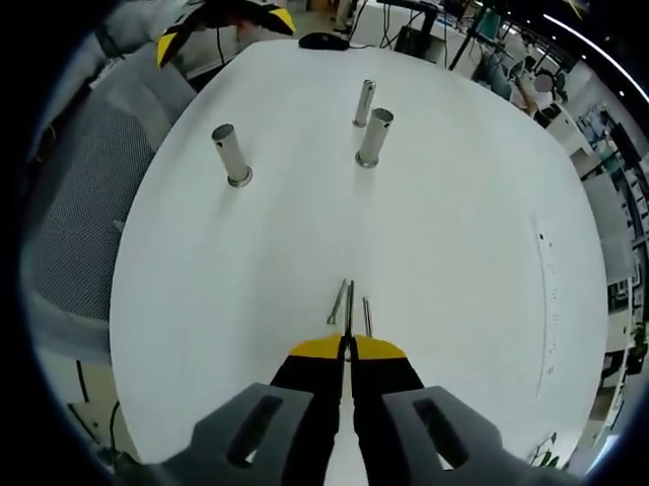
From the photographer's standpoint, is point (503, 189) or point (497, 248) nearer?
point (497, 248)

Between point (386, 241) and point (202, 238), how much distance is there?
6.77 inches

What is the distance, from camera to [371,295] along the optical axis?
0.175 metres

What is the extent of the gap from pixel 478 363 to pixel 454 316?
6.7cm

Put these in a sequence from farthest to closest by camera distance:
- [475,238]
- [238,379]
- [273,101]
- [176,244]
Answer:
1. [273,101]
2. [475,238]
3. [176,244]
4. [238,379]

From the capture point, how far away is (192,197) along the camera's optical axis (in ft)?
0.601

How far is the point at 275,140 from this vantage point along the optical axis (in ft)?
0.708

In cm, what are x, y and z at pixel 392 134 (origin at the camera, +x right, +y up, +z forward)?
(7.0, 14.0, 24.0)

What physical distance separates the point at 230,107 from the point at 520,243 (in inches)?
17.62

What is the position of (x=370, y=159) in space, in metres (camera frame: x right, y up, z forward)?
(0.034, 0.088, 0.207)

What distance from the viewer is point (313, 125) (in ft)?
0.752

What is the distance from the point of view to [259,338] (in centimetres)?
15.3

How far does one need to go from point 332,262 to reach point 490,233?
0.637ft

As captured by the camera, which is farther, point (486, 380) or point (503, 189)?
point (503, 189)

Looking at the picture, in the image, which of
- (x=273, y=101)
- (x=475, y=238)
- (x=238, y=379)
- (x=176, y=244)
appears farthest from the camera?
(x=273, y=101)

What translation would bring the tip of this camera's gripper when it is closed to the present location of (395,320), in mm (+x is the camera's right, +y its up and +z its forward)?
(46, -3, 45)

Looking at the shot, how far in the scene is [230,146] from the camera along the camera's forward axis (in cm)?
14.3

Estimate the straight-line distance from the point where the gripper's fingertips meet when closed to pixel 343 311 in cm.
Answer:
4.4

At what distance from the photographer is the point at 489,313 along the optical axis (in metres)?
0.181

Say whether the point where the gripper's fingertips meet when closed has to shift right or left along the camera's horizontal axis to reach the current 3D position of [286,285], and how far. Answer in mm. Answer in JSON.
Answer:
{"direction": "left", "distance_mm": 45}

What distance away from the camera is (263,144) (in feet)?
0.697

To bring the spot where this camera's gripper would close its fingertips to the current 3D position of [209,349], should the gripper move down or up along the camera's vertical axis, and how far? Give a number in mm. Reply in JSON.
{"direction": "down", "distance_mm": 28}

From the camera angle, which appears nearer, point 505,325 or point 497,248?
point 505,325

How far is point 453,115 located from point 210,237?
1.314 ft

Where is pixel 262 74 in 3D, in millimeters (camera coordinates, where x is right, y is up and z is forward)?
(-129, 294, 267)

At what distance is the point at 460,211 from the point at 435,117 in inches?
6.71

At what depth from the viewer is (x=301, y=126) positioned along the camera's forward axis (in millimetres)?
227
